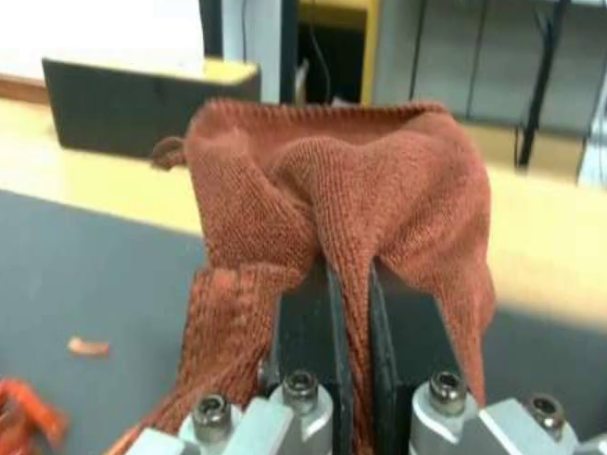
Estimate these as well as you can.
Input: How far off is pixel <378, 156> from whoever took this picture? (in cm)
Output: 14.8
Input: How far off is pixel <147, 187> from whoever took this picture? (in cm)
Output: 49.2
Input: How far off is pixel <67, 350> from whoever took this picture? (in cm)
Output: 30.1
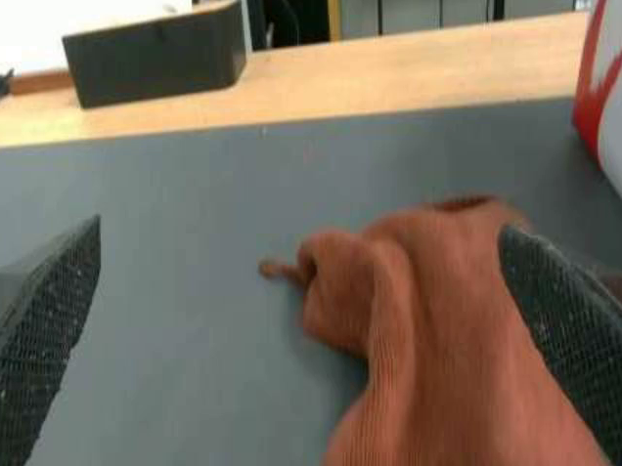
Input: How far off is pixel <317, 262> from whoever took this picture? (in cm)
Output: 21.7
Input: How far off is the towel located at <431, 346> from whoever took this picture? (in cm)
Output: 16.7
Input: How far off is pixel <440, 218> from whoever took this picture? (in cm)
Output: 20.6
